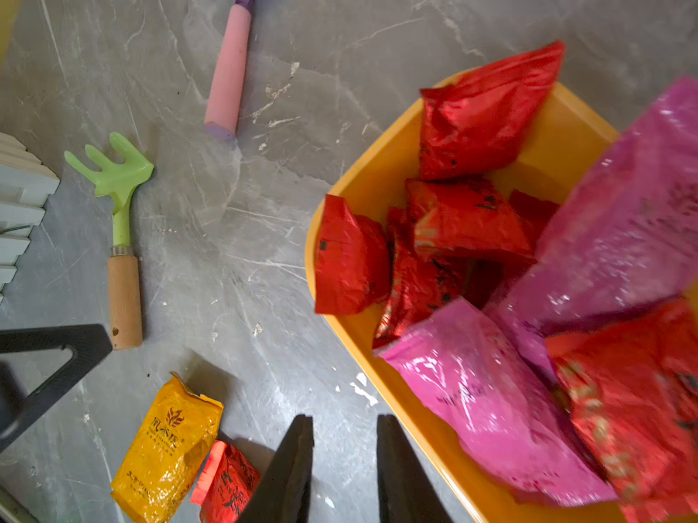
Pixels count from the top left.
The distance between the lens and the point at (387, 283) is 7.0 in.
Measured in 3D, the distance from the point at (522, 100) to the wooden handle at (124, 301) is 12.8 in.
The wooden handle at (124, 301) sits 10.2 in from the camera.
The camera is separated from the point at (83, 255) by 11.8 in.
